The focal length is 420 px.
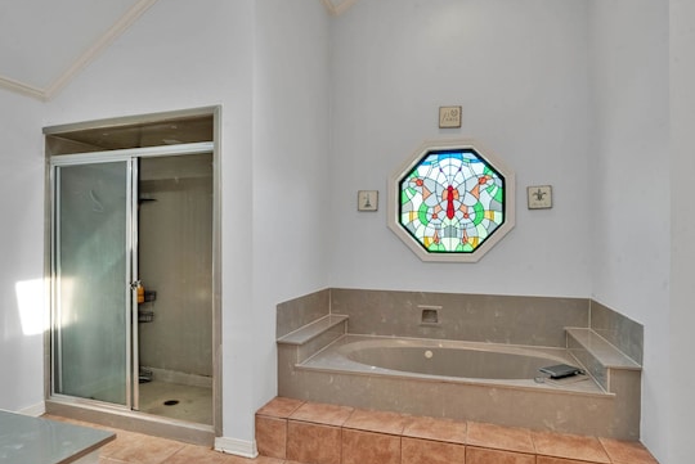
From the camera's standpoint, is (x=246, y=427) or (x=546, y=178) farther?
(x=546, y=178)

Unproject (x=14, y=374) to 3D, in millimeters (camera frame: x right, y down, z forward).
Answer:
(-2142, 920, 2647)

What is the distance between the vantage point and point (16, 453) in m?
0.85

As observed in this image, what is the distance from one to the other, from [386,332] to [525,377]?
40.0 inches

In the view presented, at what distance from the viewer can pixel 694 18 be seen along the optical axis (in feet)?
5.81

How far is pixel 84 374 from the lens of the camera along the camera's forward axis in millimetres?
2871

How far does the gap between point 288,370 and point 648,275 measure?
1986 millimetres

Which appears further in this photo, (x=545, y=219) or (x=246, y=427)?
(x=545, y=219)

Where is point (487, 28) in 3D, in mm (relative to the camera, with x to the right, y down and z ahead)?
(1027, -1496, 3142)

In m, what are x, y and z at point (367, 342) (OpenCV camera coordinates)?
(0.15, 0.83, 3.15)

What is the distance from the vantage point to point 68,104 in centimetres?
280

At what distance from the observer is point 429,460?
6.85 feet

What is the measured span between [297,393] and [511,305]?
5.36 ft

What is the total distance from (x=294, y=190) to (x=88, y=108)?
1.45m

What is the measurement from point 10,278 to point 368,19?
315cm

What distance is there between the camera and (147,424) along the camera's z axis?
2.57 m

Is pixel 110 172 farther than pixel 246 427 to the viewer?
Yes

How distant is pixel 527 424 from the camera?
7.25 ft

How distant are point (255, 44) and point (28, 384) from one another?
2.65 metres

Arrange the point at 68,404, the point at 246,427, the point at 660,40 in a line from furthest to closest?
the point at 68,404 → the point at 246,427 → the point at 660,40

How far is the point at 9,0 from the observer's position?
7.39ft

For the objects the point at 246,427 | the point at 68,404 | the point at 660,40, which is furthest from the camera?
the point at 68,404

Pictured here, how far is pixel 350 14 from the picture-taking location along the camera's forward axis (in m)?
3.44
